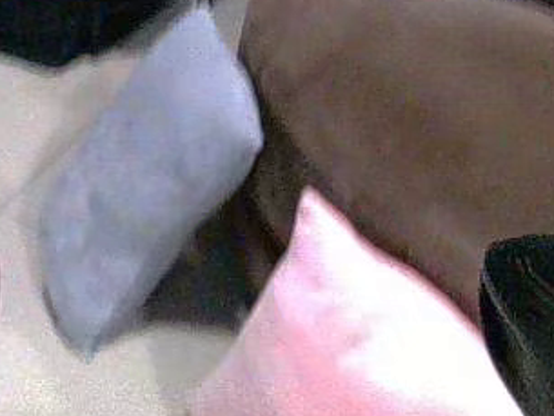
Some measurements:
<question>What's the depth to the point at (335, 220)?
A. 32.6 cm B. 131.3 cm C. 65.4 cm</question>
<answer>C</answer>
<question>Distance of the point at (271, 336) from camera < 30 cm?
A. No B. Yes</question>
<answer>A</answer>
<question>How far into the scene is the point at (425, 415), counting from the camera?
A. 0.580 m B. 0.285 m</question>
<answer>A</answer>
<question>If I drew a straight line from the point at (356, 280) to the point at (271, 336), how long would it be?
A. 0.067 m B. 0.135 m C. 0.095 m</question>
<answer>C</answer>
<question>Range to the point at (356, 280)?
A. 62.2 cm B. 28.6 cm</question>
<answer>A</answer>
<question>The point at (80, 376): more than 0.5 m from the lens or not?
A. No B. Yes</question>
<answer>B</answer>
